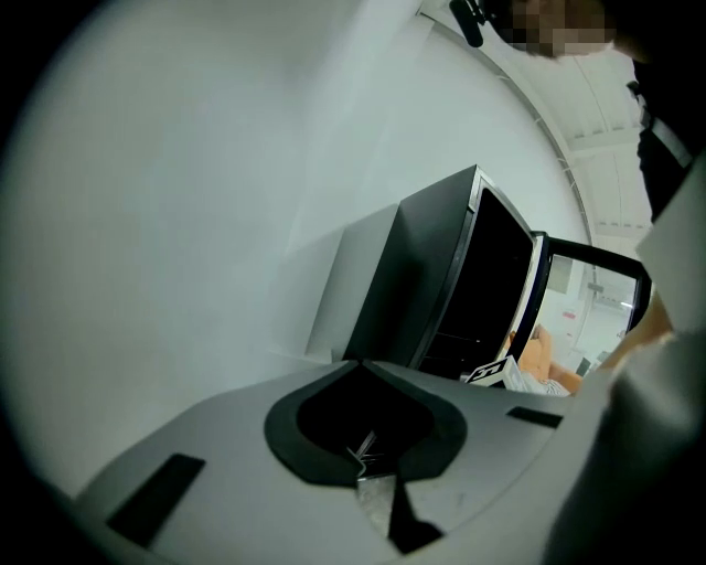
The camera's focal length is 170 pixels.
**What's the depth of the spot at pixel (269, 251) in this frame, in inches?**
18.4 in

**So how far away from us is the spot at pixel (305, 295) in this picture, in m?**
0.521 m

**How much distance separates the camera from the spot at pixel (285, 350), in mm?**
534 mm

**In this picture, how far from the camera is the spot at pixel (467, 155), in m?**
0.627 m

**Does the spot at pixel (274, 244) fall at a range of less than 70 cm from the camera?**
yes

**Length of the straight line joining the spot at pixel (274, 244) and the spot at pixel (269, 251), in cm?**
2.4 cm

